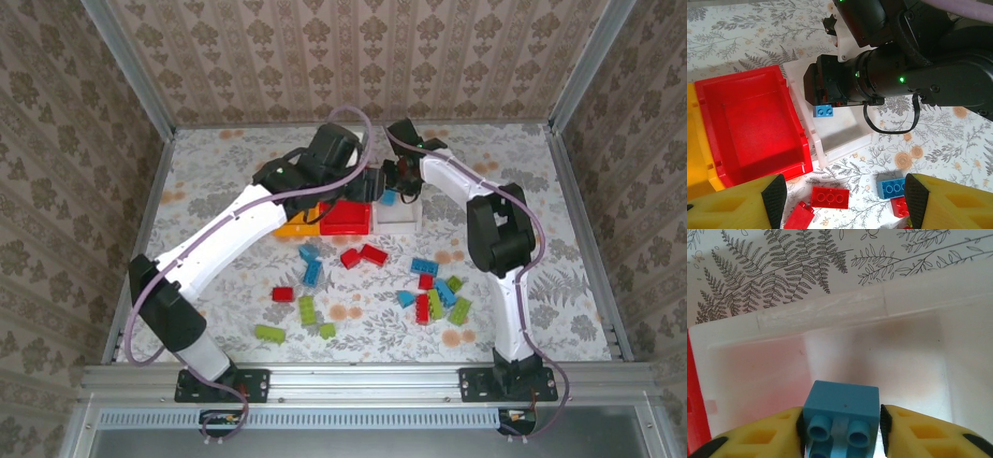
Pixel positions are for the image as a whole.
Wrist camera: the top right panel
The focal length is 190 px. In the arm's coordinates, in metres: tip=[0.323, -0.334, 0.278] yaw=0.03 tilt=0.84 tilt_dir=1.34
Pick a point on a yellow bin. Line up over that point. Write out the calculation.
Yellow bin: pixel (694, 143)
Where the gripper would land: (804, 183)
Offset right in the picture ~ -0.183 m
Offset up in the picture ~ 0.064 m
Picture right, in the arm's axes = (cos(yaw), sin(yaw)) = (cos(0.03), sin(0.03)) = (1.000, 0.030)
Picture up, in the arm's axes = (-sin(yaw), cos(yaw)) = (-0.030, 1.000)
Move = offset right * picture right + offset up * picture up = -0.183 * (1.000, 0.030) + 0.064 * (-0.030, 1.000) = (-0.185, 0.059) m
Target = tip + move = (0.323, -0.334) + (-0.185, 0.059) = (0.138, -0.275) m
Distance to move = sqrt((-0.185)**2 + 0.059**2) = 0.194 m
Lined up before the move (within 0.02 m)? 0.194 >= 0.02, so no
